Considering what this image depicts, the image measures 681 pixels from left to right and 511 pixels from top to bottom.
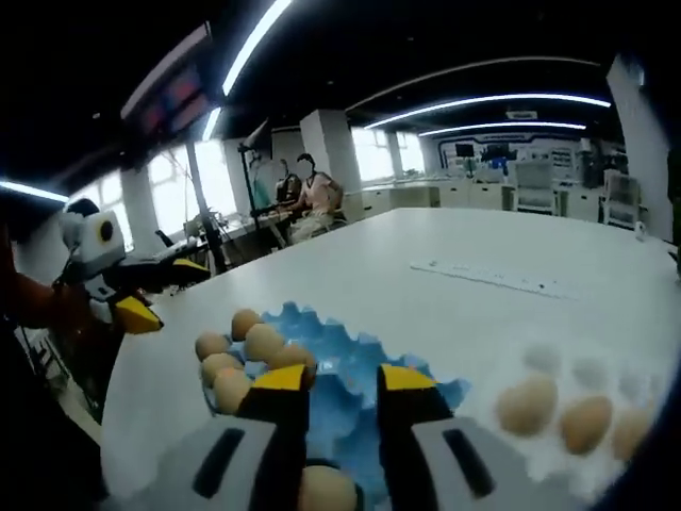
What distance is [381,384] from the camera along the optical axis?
0.309 feet

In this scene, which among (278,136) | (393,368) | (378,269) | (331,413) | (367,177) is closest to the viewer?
(393,368)

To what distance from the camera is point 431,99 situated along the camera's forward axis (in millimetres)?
3594

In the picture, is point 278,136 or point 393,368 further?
point 278,136

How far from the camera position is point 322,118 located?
3.568 metres

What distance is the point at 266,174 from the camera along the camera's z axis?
5.409 feet

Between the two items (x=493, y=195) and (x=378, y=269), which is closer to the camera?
(x=378, y=269)

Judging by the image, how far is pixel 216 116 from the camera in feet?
8.085

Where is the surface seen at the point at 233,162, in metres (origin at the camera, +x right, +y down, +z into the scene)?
(-2.224, -2.049, 3.803)

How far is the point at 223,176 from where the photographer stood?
372.4 cm

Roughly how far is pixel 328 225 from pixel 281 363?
216.1 centimetres

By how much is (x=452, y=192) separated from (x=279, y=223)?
75.41 inches

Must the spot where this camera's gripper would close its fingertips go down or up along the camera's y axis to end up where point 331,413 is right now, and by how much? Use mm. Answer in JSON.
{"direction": "down", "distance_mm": 52}

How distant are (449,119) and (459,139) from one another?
0.711 m

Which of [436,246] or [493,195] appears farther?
[493,195]

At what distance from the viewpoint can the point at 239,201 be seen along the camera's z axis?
158.25 inches

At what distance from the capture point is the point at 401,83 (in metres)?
2.860

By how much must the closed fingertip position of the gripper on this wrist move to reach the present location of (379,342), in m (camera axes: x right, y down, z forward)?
(0.019, 0.011, 0.050)

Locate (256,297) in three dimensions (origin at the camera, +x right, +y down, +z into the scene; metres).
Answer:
(-0.161, 0.063, 0.391)

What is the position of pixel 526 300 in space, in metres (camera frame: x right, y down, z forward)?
(0.238, 0.048, 0.217)

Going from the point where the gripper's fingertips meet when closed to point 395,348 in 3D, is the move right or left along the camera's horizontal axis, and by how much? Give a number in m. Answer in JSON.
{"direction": "right", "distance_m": 0.041}

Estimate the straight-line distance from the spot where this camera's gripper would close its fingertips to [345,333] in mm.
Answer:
83

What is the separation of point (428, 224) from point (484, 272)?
40.5 centimetres

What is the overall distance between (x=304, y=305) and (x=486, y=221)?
1.974 ft

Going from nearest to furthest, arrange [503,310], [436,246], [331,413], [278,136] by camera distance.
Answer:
[331,413]
[503,310]
[436,246]
[278,136]

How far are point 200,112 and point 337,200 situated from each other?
72.99 inches

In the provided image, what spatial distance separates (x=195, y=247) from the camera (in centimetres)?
57.7
